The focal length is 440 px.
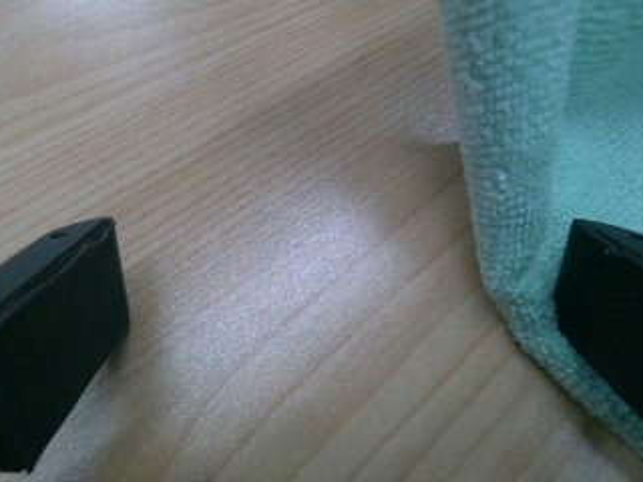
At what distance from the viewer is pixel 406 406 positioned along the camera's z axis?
0.290 feet

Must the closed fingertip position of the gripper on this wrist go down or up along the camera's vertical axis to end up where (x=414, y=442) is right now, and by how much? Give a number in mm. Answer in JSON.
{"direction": "down", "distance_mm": 33}

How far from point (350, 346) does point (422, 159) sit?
5.2 cm

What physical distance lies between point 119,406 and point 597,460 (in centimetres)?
9.5

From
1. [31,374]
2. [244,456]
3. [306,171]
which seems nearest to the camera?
[31,374]

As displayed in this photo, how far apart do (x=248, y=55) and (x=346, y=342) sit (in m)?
0.085

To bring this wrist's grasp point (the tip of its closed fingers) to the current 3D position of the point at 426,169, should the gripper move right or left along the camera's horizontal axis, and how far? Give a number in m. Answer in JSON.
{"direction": "right", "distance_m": 0.019}

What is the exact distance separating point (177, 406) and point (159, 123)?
0.233 feet

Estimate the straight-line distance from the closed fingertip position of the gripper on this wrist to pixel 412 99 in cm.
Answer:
4.9

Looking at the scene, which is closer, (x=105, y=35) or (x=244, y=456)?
(x=244, y=456)

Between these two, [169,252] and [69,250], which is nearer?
[69,250]

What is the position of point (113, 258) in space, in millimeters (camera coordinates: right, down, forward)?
(-37, 3, 77)

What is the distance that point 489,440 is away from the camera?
8.6 centimetres

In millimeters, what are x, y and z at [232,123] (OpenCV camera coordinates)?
(-24, -31, 114)

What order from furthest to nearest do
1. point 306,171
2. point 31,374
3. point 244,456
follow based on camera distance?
point 306,171 > point 244,456 > point 31,374

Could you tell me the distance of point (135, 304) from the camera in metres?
0.094

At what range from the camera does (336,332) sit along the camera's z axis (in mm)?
94

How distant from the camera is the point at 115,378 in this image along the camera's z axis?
0.287 feet

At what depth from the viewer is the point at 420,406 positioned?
8.8 cm

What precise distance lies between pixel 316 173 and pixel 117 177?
1.94 inches

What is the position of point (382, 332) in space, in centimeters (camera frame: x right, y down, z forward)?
(1.3, 2.0, 9.4)

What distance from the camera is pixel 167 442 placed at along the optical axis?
8.3cm

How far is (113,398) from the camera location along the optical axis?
0.086 meters

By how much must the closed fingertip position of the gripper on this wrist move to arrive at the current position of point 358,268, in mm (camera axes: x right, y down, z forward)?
(1, 0, -13)

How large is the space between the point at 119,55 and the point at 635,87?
0.441ft

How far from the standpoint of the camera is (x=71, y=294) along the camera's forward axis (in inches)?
2.60

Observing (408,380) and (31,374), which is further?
(408,380)
